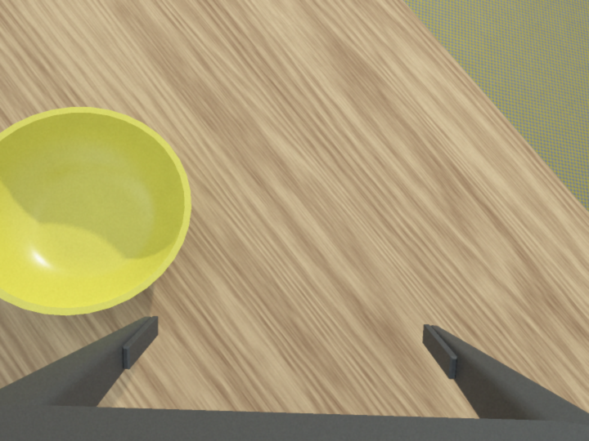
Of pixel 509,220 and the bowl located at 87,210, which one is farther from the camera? pixel 509,220
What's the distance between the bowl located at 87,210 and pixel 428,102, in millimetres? 216 mm
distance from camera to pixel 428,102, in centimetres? 27.9 cm
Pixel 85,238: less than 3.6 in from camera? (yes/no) no
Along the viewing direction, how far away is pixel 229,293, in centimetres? 22.0 cm
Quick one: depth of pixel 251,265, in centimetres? 22.7 cm
